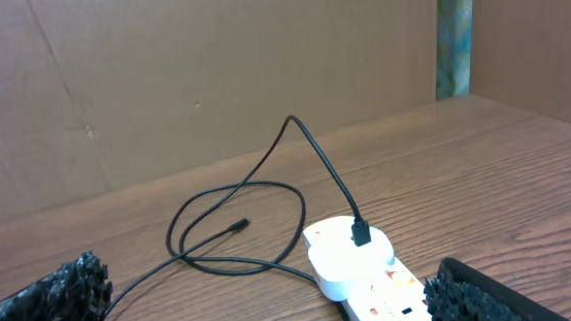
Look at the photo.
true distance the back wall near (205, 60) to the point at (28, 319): 54 centimeters
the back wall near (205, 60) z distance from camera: 56 centimeters
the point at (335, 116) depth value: 65 centimeters
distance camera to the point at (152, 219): 49 centimeters
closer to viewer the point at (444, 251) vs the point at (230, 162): the point at (444, 251)
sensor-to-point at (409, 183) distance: 45 centimeters
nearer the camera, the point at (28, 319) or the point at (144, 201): the point at (28, 319)
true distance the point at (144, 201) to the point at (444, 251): 44 centimeters
